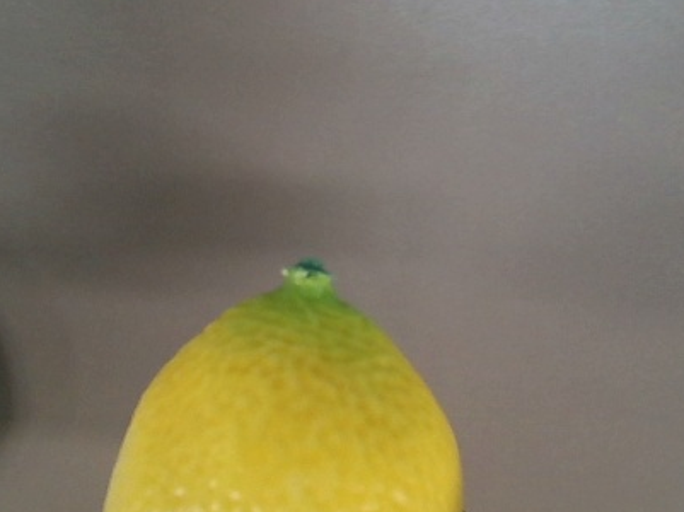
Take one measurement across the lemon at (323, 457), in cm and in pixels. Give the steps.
Real span ≈ 5.3 cm
Edge pixels: (118, 457), (457, 457)
Span in pixels = 457 - 118 = 339 px
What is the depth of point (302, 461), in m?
0.089
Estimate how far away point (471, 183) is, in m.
0.315
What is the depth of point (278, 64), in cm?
29.4
